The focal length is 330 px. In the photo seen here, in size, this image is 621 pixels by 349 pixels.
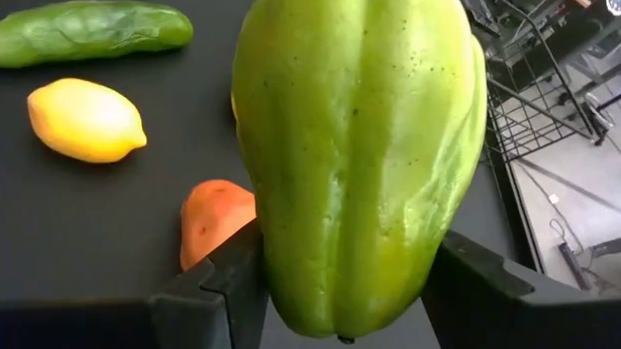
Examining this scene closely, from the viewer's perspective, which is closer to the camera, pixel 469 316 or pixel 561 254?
pixel 469 316

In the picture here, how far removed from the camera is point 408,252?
0.240 feet

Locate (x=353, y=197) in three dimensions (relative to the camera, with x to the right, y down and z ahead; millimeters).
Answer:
(9, 5, 70)

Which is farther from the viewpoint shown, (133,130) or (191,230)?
(133,130)

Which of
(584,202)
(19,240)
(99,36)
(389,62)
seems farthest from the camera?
(584,202)

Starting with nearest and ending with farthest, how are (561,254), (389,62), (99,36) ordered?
(389,62)
(99,36)
(561,254)

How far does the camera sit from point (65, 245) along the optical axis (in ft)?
0.683

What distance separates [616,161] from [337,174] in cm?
457.4

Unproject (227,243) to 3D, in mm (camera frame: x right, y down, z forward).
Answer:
(-21, 17, 82)

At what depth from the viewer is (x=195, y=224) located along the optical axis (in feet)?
0.680

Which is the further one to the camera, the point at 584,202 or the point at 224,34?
the point at 584,202

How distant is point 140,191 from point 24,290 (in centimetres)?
8.8

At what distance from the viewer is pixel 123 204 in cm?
23.6

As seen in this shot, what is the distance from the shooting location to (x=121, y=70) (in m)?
0.290

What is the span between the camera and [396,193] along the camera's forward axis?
0.068 m

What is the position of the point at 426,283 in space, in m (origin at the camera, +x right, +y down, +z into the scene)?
(0.030, 0.028, 0.084)

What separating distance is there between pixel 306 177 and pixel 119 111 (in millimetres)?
206

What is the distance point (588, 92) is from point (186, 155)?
4.262 m

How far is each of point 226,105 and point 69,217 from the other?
16.4 cm

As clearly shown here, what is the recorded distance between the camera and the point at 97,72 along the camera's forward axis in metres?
0.278

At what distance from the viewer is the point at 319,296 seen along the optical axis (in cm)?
7.6

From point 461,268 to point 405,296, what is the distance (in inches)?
0.59

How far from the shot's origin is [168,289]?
60 millimetres
